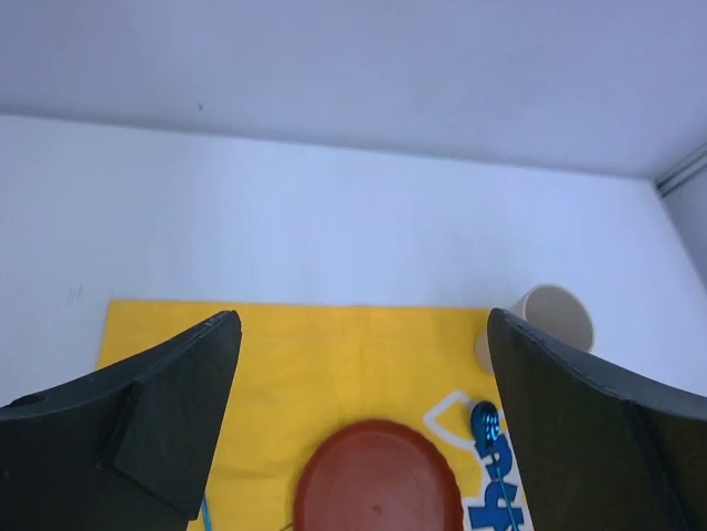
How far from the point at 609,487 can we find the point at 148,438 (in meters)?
0.088

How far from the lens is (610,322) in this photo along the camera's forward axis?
0.639 meters

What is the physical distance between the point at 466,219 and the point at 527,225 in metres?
0.110

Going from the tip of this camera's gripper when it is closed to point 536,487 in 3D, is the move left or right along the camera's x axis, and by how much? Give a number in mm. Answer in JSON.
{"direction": "right", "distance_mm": 43}

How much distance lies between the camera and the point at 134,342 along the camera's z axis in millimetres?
450

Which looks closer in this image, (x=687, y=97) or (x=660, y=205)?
(x=687, y=97)

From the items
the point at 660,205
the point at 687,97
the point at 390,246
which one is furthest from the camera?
the point at 660,205

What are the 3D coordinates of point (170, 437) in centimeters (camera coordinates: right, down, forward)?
(-4.3, 3.9, 9.7)

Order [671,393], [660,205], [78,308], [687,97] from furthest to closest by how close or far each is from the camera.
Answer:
[660,205] > [687,97] > [78,308] > [671,393]

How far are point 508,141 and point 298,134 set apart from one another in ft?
1.100

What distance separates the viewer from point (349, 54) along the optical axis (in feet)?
1.717

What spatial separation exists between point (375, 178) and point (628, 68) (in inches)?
14.86

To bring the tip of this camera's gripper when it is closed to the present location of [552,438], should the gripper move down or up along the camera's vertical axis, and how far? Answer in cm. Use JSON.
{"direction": "down", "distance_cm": 2.0}

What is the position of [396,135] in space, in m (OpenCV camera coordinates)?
(0.056, -0.198, 0.655)

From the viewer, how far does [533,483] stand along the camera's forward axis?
0.109 m

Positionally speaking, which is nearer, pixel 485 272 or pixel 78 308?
pixel 78 308

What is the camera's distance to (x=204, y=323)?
0.128 m

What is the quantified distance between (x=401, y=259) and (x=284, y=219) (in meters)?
0.166

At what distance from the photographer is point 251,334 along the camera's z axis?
0.487m

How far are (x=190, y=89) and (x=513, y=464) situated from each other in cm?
60.1

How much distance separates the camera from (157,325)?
464 mm

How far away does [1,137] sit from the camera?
520 mm

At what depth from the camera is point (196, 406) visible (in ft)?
0.366

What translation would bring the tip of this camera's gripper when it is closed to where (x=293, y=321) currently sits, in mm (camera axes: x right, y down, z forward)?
(-78, 46, 358)

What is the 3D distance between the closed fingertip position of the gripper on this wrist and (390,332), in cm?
39.2

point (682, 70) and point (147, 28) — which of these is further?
point (682, 70)

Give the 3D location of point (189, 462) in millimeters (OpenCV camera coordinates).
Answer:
(-42, 49, 107)
